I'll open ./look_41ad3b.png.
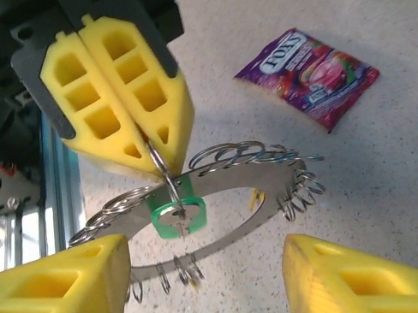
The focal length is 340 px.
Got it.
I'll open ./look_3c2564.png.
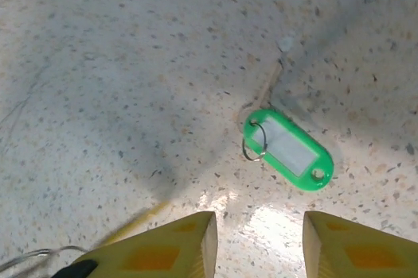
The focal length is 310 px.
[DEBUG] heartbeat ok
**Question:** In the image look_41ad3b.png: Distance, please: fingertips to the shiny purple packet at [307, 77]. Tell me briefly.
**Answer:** roughly 42.3 cm

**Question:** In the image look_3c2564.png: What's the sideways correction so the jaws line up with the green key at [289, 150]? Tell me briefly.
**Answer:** Probably 1.5 cm right.

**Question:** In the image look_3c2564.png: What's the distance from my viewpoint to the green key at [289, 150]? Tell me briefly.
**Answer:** Roughly 14.9 cm from the viewpoint.

